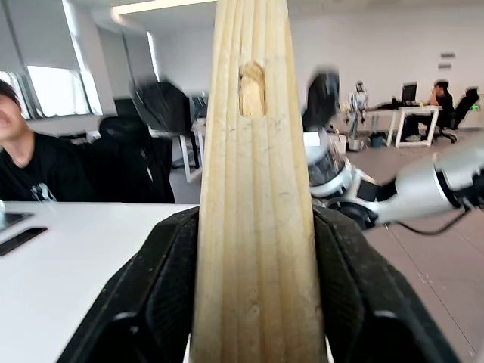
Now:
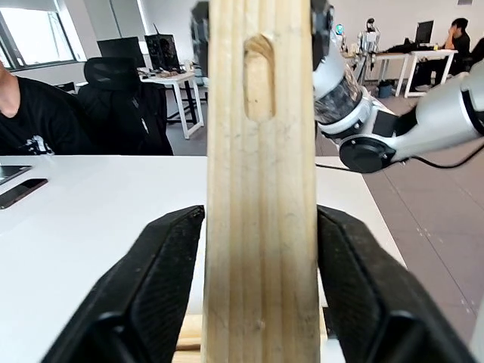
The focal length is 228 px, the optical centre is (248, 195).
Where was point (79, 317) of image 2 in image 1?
on the gripper
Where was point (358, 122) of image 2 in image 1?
[342, 188]
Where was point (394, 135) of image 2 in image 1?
[376, 200]
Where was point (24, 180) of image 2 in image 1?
[24, 228]
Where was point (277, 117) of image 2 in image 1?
moved
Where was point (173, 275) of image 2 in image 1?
on the gripper
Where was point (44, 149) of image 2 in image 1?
[47, 196]
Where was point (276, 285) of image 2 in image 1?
moved
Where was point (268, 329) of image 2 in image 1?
moved
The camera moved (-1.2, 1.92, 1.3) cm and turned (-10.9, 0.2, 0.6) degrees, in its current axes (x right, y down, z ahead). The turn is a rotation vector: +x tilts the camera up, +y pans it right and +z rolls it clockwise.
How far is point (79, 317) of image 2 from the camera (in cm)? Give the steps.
Match in image 1: it moves with the camera, so can't triangulate
Estimated depth ~ 5.1 cm
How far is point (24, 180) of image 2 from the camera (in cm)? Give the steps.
Match in image 1: (24, 228)
Lens distortion: small
Without the rotation = (24, 228) rotated by (10.9, -0.2, -0.6) degrees = (25, 187)
Shift in y = 187 - 180 = 7 px, too small to triangulate
Estimated depth ~ 68.6 cm
